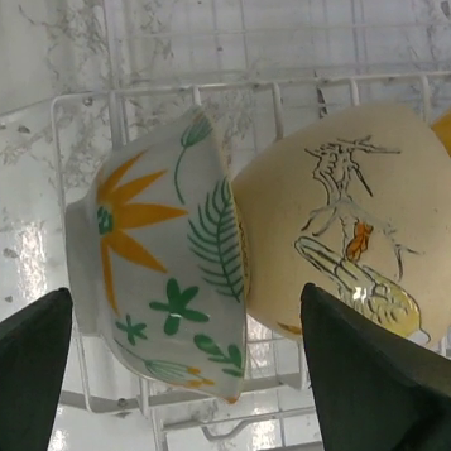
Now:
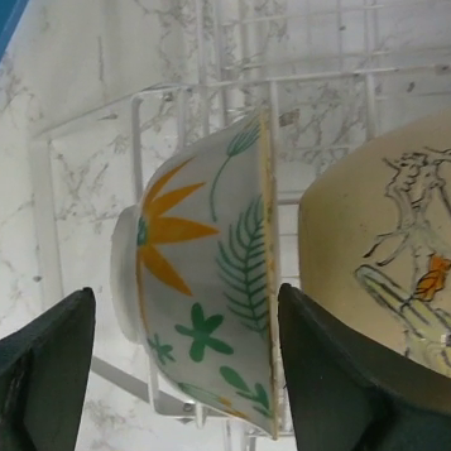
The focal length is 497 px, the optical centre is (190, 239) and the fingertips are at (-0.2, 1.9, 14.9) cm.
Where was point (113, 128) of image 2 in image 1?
[1, 138]
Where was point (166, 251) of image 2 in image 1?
[136, 234]
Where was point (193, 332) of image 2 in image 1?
[169, 307]
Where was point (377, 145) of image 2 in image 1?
[296, 139]
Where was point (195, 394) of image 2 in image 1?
[162, 371]
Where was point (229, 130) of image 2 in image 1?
[170, 127]
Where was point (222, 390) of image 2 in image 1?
[194, 360]
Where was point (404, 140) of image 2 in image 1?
[320, 134]
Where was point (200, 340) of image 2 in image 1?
[175, 313]
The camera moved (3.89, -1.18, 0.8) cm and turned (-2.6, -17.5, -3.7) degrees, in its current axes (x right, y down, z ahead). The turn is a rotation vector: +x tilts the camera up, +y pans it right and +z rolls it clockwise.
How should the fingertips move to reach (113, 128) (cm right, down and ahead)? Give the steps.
Same point in image 1: (1, 138)
Lens distortion: small
With the camera's turn undone = (1, 138) rotated by (2.6, 17.5, 3.7) degrees = (167, 115)
Shift in x = 167 - 113 = 54 px
Pixels from centre = 167 - 190 = -23 px
Depth = (focal length * move right - pixels from centre * move ahead) / shift = (497 * 3.89 - (-23) * 0.8) / 54 = (1933.33 - (-18.4)) / 54 = 1951.73 / 54 = 36.1 cm
Right of the camera = (x - centre x) * depth / focal length = (113 - 190) * 36.1 / 497 = -5.6 cm
Down from the camera = (y - centre y) * depth / focal length = (128 - 239) * 36.1 / 497 = -8.1 cm
From the fingertips = (right, down, depth) - fingertips = (-5.6, -8.1, 36.1) - (-0.2, 1.9, 14.9) = (-5.4, -10.0, 21.2) cm
If I closed now, would that point be between the fingertips? no
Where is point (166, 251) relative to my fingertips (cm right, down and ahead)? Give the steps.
Same point in image 1: (136, 234)
Lens distortion: small
With the camera's turn undone = (136, 234) rotated by (2.6, 17.5, 3.7) degrees = (290, 212)
Shift in x = 290 - 166 = 124 px
Pixels from centre = 290 - 190 = 100 px
Depth = (focal length * move right - pixels from centre * move ahead) / shift = (497 * 3.89 - 100 * 0.8) / 124 = (1933.33 - 80) / 124 = 1853.33 / 124 = 14.9 cm
Right of the camera = (x - centre x) * depth / focal length = (166 - 190) * 14.9 / 497 = -0.7 cm
Down from the camera = (y - centre y) * depth / focal length = (251 - 239) * 14.9 / 497 = 0.4 cm
From the fingertips = (right, down, depth) - fingertips = (-0.7, 0.4, 14.9) - (-0.2, 1.9, 14.9) = (-0.5, -1.5, 0.0) cm
If I closed now, would that point be between the fingertips? maybe
